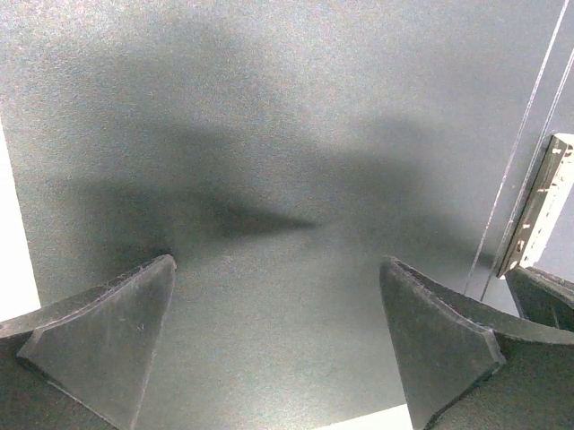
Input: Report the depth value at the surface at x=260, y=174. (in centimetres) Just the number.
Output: 14.9
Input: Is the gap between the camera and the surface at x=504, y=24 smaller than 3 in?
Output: no
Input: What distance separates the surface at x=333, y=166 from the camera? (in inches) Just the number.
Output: 6.3
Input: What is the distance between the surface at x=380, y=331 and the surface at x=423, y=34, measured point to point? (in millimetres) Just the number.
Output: 161
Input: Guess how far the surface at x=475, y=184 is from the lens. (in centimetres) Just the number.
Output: 19.1
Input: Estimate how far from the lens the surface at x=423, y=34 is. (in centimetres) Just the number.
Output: 14.8
